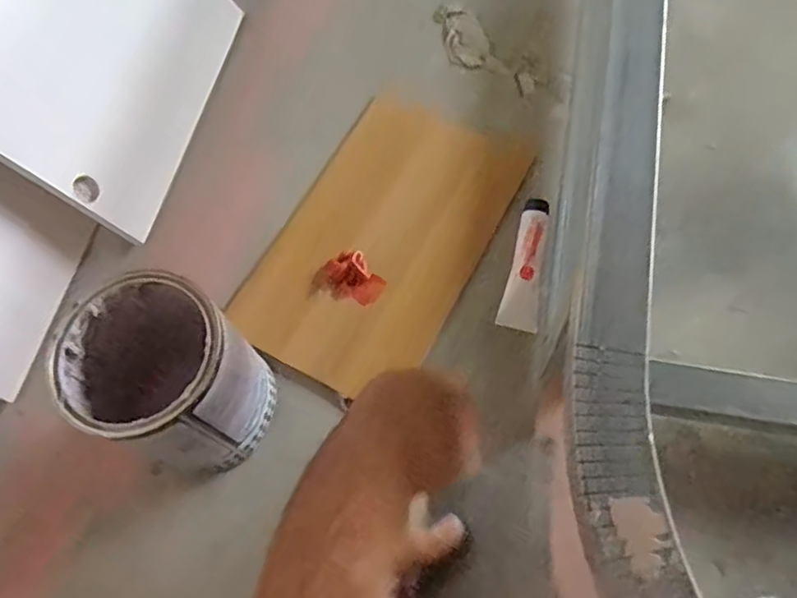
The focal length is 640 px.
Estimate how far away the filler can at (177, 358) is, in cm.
66.7
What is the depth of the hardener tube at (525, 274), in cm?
80.0
